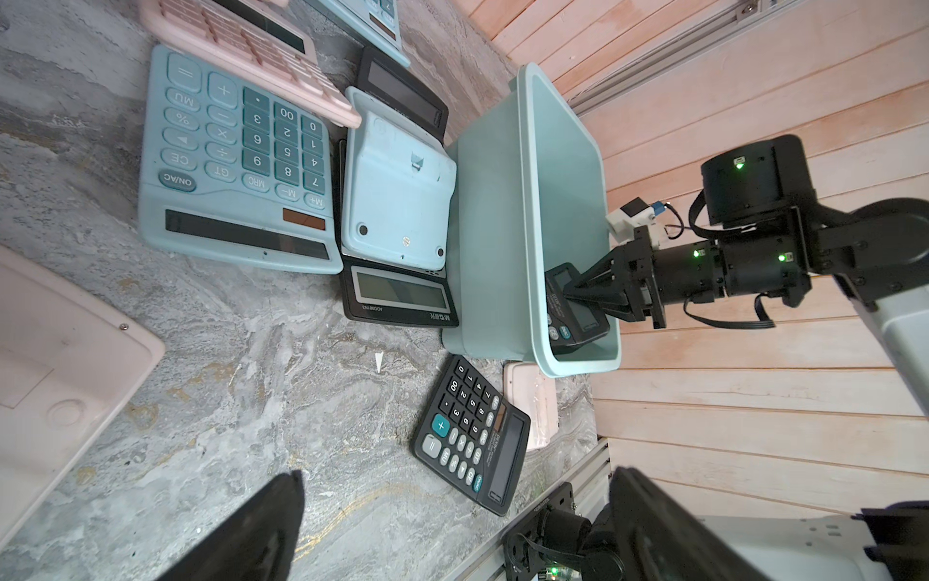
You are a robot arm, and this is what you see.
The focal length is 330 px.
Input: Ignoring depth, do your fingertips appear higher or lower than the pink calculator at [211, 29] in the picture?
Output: lower
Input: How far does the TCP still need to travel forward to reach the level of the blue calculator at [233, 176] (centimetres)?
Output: 17.0
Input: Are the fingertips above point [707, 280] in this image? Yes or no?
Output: no
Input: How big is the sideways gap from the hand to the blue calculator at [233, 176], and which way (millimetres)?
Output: 151 to the left
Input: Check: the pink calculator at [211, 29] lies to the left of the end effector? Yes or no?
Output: yes
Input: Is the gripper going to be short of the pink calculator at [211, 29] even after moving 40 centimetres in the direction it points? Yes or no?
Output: no
